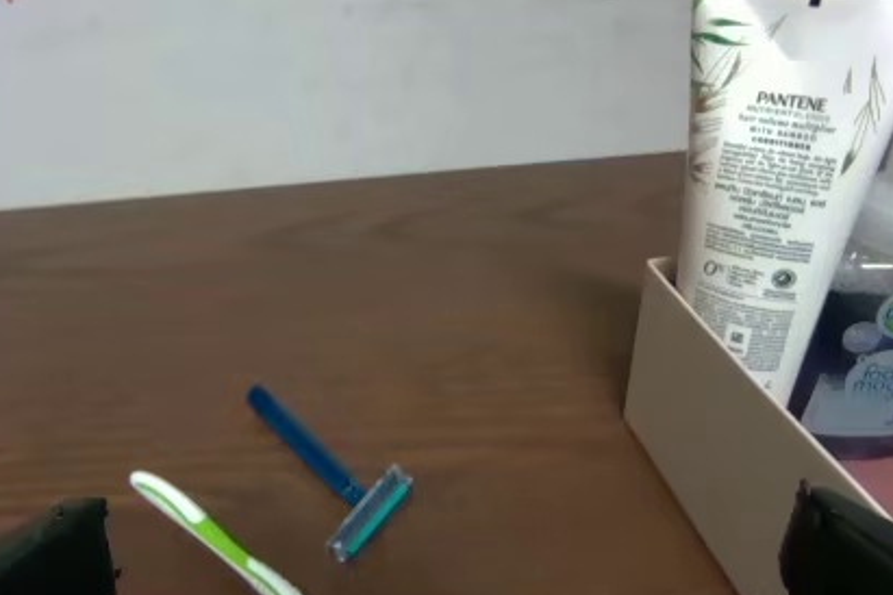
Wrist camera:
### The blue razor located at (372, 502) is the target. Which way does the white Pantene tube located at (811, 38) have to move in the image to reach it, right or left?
left

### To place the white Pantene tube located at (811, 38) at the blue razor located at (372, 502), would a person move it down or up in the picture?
down

